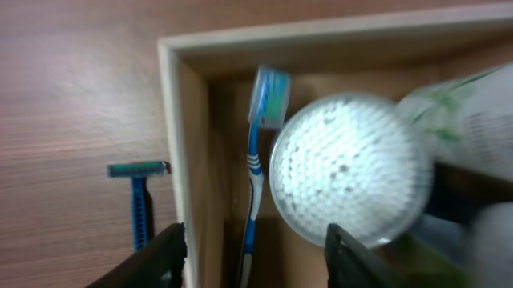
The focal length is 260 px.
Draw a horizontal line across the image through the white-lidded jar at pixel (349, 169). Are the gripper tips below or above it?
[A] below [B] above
A
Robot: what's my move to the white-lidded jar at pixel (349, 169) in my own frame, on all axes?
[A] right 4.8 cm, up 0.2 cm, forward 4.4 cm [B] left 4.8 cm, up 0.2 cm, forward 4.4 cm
A
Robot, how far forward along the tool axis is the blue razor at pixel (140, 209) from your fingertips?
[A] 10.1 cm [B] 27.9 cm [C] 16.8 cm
A
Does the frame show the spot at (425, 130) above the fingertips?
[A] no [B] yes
B
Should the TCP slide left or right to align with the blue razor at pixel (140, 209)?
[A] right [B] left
B
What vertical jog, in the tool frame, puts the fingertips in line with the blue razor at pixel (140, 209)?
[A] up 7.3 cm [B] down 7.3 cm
B
